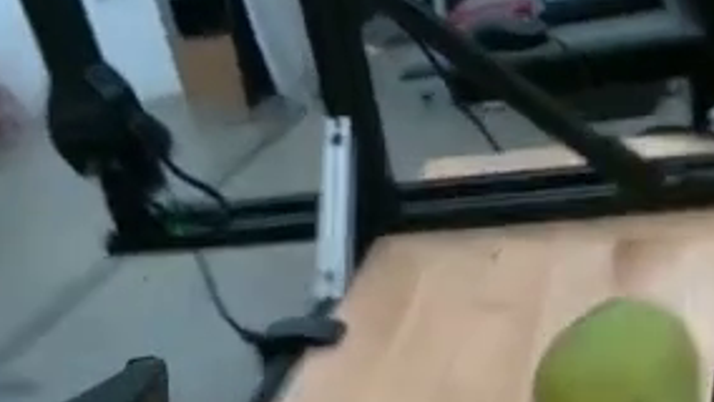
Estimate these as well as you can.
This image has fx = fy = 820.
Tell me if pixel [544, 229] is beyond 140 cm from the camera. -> No
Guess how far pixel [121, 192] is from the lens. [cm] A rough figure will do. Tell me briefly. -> Depth: 76 cm.
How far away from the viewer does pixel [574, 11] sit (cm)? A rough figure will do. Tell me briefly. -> 100 cm.
